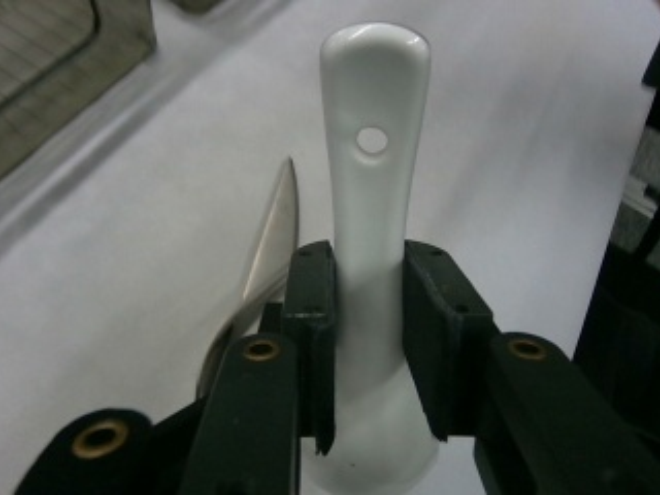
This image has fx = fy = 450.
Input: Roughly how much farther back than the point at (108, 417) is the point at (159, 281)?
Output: 119 millimetres
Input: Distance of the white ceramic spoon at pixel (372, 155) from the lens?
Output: 93 millimetres
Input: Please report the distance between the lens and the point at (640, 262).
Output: 360 millimetres
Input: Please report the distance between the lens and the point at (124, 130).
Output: 204 millimetres
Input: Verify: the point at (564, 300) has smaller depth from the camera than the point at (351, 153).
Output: no
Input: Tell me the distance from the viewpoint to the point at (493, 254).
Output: 216 millimetres
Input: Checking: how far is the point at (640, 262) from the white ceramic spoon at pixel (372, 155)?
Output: 363 millimetres
